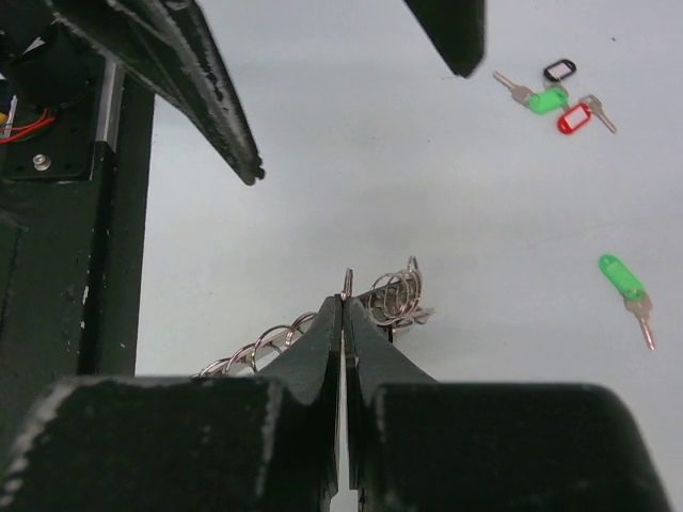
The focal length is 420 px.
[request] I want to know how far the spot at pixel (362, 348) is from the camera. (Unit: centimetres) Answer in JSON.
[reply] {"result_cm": 9.6}
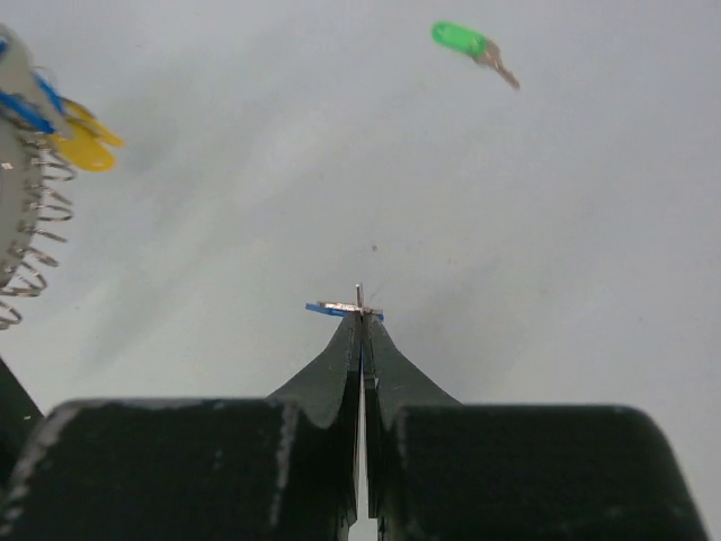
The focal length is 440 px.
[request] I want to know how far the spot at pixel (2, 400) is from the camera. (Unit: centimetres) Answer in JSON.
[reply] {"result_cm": 29.6}
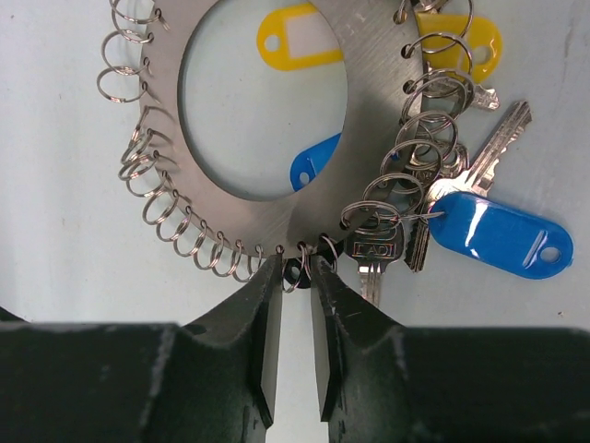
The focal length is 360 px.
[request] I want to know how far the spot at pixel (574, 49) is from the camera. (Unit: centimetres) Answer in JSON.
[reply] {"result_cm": 11.4}
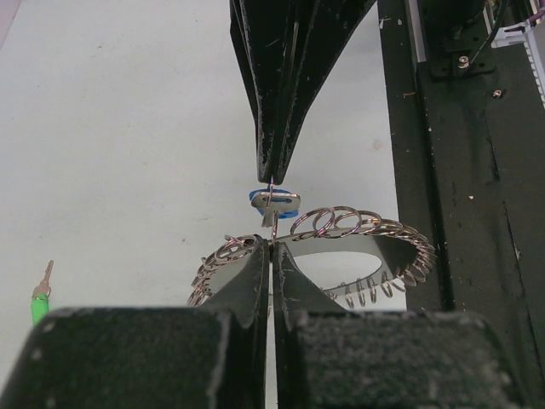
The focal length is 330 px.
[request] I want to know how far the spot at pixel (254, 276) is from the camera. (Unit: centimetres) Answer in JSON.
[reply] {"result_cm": 10.0}
